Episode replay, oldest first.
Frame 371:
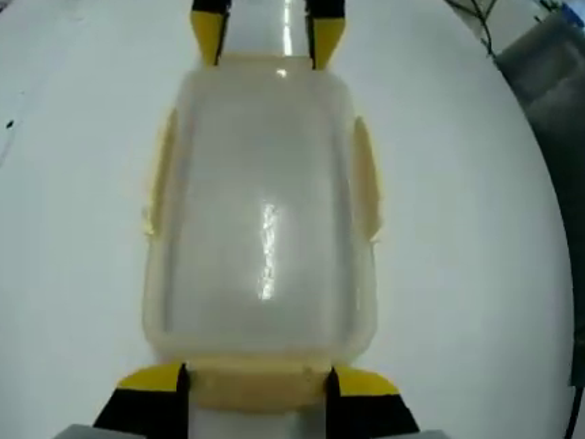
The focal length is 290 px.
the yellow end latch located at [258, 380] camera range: 4.1 inches
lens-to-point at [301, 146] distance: 6.3 inches
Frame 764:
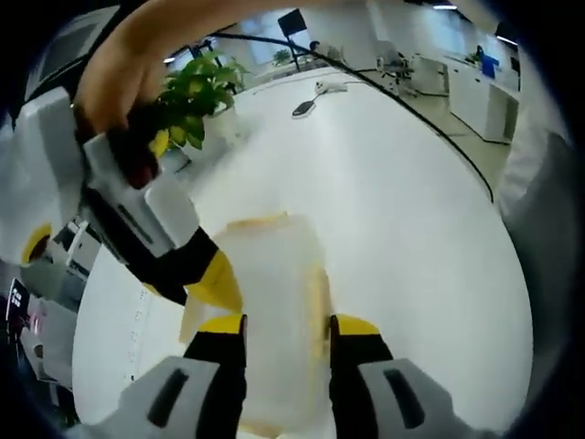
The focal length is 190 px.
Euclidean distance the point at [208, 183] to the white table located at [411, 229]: 16.4 inches
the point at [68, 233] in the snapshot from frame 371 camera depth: 5.8 inches
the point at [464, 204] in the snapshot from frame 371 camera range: 7.6 inches
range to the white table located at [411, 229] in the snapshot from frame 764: 7.8 inches
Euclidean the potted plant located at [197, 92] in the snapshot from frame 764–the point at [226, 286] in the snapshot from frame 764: 17.7 inches
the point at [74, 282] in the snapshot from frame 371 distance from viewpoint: 5.4 inches
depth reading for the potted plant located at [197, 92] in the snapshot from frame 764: 12.8 inches
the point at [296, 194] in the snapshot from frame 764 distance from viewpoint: 11.6 inches
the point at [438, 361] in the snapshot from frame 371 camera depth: 5.8 inches
